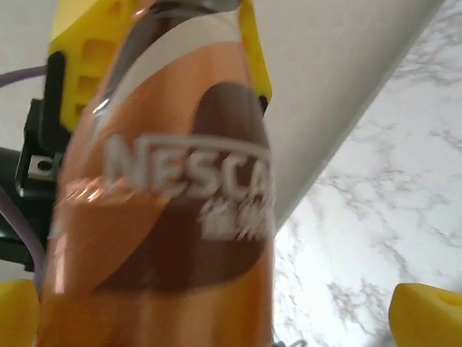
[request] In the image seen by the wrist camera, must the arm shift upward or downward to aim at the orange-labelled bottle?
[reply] Go up to aim at the orange-labelled bottle.
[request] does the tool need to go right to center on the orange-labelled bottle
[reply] No
